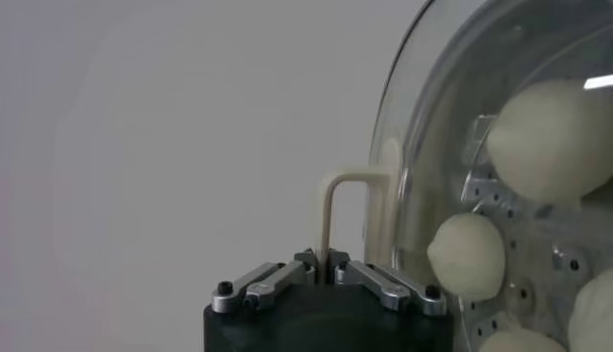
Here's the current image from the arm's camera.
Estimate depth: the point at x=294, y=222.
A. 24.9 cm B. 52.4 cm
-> B
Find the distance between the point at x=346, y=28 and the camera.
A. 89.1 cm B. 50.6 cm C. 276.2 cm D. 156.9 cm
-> B
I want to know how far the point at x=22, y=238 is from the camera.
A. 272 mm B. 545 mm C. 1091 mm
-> B
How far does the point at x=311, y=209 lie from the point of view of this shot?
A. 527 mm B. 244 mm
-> A
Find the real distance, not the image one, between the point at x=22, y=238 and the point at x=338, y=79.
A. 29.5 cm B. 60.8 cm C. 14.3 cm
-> B
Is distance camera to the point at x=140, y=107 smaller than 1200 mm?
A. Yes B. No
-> A
